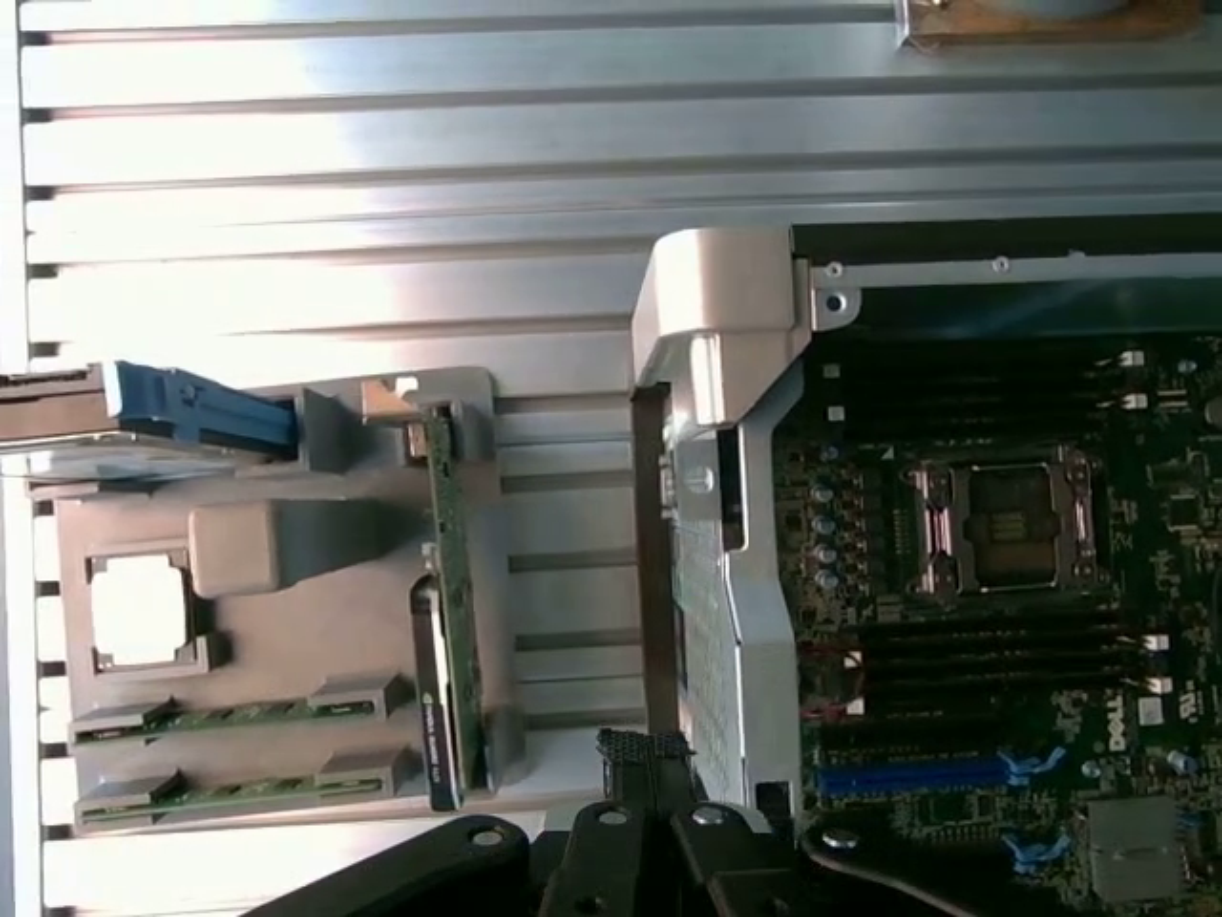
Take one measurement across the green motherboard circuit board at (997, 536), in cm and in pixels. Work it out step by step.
Actual size ≈ 24.7 cm
Edge pixels: (997, 341), (997, 847)
Size in the image = 847 − 341 = 506 px
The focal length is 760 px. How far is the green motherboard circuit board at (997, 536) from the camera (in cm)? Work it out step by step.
Depth = focal length × actual size ÷ size in the image = 760 × 24.7 ÷ 506 = 37.1 cm
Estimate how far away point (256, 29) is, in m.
0.385
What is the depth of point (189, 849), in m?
0.369
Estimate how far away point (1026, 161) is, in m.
0.394
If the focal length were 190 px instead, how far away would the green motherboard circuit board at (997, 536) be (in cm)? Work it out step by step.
Depth = focal length × actual size ÷ size in the image = 190 × 24.7 ÷ 506 = 9.3 cm
